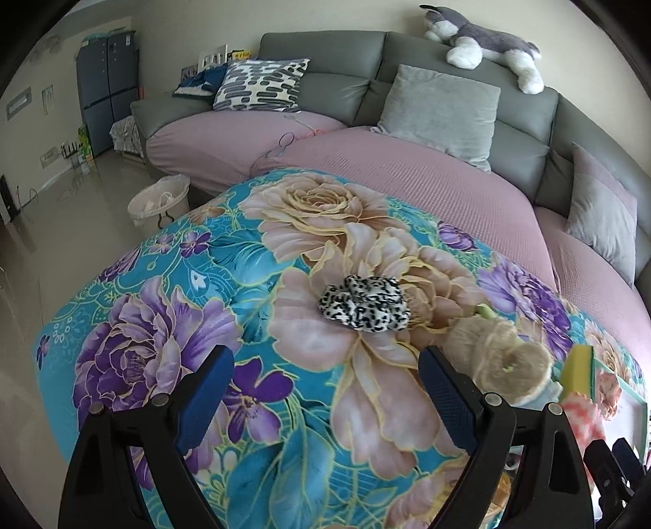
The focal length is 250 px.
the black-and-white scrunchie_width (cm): 4.9
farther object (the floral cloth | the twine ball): floral cloth
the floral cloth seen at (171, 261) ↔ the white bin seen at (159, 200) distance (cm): 66.2
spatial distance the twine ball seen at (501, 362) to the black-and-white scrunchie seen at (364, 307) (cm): 13.4
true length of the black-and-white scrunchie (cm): 8.4
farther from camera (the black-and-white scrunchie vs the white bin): white bin
